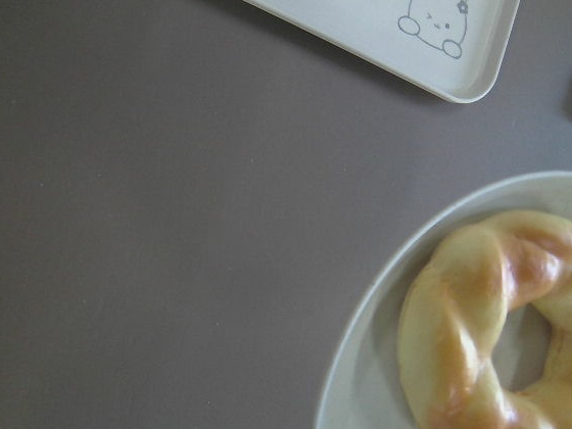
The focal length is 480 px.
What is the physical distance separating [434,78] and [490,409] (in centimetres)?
27.1

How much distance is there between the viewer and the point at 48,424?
0.918 ft

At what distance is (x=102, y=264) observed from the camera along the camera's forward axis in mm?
286

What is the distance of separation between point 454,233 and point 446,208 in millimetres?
213

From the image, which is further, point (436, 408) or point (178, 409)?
point (178, 409)

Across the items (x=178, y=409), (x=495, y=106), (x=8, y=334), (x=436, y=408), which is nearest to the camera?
(x=436, y=408)

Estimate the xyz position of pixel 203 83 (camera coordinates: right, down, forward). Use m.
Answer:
(-0.052, -0.083, 0.303)

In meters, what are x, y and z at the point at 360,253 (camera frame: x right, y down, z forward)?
(0.055, 0.029, 0.352)

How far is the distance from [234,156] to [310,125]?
0.06 m

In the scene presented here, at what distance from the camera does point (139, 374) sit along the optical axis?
29.8 centimetres

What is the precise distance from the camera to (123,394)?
0.968 feet

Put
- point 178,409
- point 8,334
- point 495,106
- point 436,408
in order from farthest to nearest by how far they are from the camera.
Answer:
point 495,106
point 178,409
point 8,334
point 436,408

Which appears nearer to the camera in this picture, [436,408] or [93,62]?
[436,408]

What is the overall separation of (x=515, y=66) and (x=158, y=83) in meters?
0.29

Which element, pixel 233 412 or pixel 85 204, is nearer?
pixel 85 204

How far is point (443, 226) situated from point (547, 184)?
50 millimetres

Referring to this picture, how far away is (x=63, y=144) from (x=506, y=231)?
0.24 m

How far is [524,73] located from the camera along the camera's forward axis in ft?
1.30

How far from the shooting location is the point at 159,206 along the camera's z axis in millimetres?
297

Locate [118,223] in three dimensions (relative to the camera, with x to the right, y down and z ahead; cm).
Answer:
(-10.2, 0.5, 28.9)

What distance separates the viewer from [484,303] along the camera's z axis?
0.16 metres

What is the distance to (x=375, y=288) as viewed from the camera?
0.18 metres

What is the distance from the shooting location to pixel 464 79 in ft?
1.23
